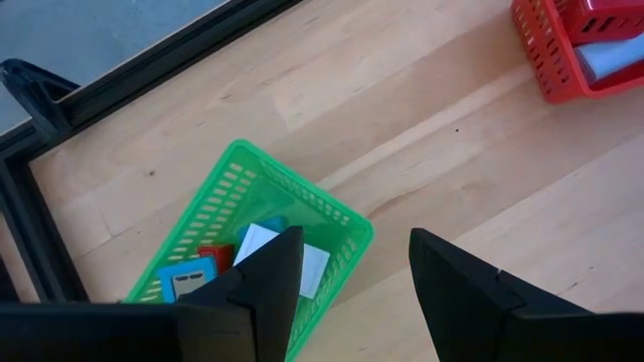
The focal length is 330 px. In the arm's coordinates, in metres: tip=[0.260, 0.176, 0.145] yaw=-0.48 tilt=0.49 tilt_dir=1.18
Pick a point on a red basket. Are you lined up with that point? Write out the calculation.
Red basket: at (535, 14)
Going straight down, the gripper lands at: (348, 234)
Offset right in the image ≈ 0.136 m
Offset up in the image ≈ 0.155 m
Image right, in the arm's axes = (cos(yaw), sin(yaw)) = (cos(-0.48), sin(-0.48)) = (0.887, -0.462)
Image up, in the arm's axes = (-sin(yaw), cos(yaw)) = (0.462, 0.887)
Move = offset right × image right + offset up × image up = 0.136 × (0.887, -0.462) + 0.155 × (0.462, 0.887) = (0.192, 0.075) m
Target = tip + move = (0.260, 0.176) + (0.192, 0.075) = (0.452, 0.251) m
Distance to move = √(0.192² + 0.075²) = 0.206 m
Lined up (within 0.02 m)? 0.206 ≥ 0.02, so no
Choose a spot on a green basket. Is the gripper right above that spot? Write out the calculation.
Green basket: at (254, 190)
Going straight down, the gripper lands at: (348, 234)
Offset right in the image ≈ -0.077 m
Offset up in the image ≈ 0.035 m
Image right, in the arm's axes = (cos(yaw), sin(yaw)) = (cos(-0.48), sin(-0.48)) = (0.887, -0.462)
Image up, in the arm's axes = (-sin(yaw), cos(yaw)) = (0.462, 0.887)
Move = offset right × image right + offset up × image up = -0.077 × (0.887, -0.462) + 0.035 × (0.462, 0.887) = (-0.052, 0.067) m
Target = tip + move = (0.260, 0.176) + (-0.052, 0.067) = (0.208, 0.243) m
Distance to move = √((-0.052)² + 0.067²) = 0.085 m
Lined up (within 0.02 m)? 0.085 ≥ 0.02, so no
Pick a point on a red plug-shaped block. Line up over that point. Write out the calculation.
Red plug-shaped block: at (222, 251)
Going straight down, the gripper lands at: (348, 234)
Offset right in the image ≈ -0.094 m
Offset up in the image ≈ -0.013 m
Image right, in the arm's axes = (cos(yaw), sin(yaw)) = (cos(-0.48), sin(-0.48)) = (0.887, -0.462)
Image up, in the arm's axes = (-sin(yaw), cos(yaw)) = (0.462, 0.887)
Move = offset right × image right + offset up × image up = -0.094 × (0.887, -0.462) + (-0.013) × (0.462, 0.887) = (-0.089, 0.032) m
Target = tip + move = (0.260, 0.176) + (-0.089, 0.032) = (0.171, 0.208) m
Distance to move = √((-0.089)² + 0.032²) = 0.095 m
Lined up already (within 0.02 m)? 0.095 ≥ 0.02, so no
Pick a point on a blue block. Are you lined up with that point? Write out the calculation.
Blue block: at (186, 276)
Going straight down, the gripper lands at: (348, 234)
Offset right in the image ≈ -0.110 m
Offset up in the image ≈ -0.028 m
Image right, in the arm's axes = (cos(yaw), sin(yaw)) = (cos(-0.48), sin(-0.48)) = (0.887, -0.462)
Image up, in the arm's axes = (-sin(yaw), cos(yaw)) = (0.462, 0.887)
Move = offset right × image right + offset up × image up = -0.110 × (0.887, -0.462) + (-0.028) × (0.462, 0.887) = (-0.111, 0.026) m
Target = tip + move = (0.260, 0.176) + (-0.111, 0.026) = (0.149, 0.202) m
Distance to move = √((-0.111)² + 0.026²) = 0.114 m
Lined up (within 0.02 m)? 0.114 ≥ 0.02, so no
